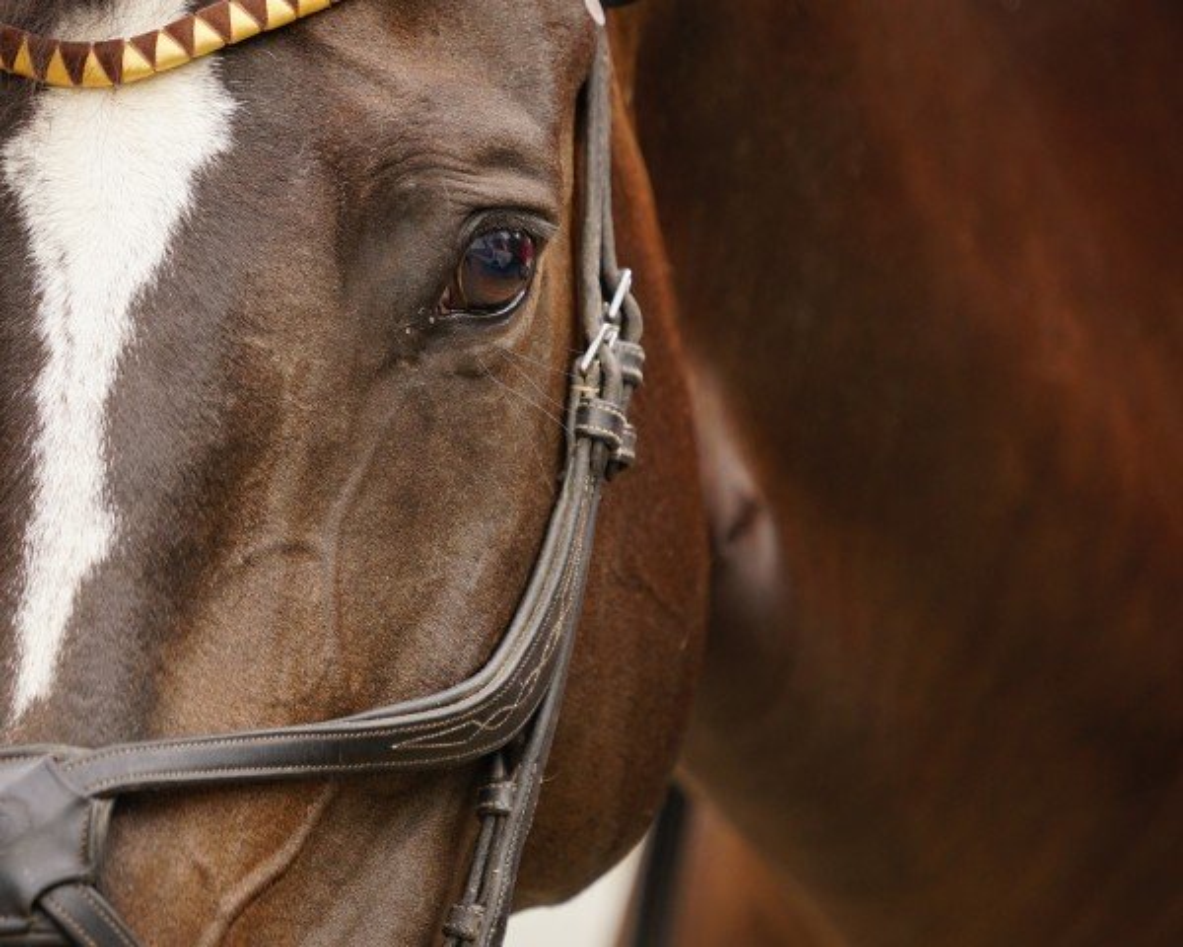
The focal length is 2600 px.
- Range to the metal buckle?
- 78.4 cm
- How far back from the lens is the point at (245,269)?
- 67.8 cm
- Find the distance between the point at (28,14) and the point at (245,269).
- 9.7 cm
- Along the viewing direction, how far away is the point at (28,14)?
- 70.2 cm
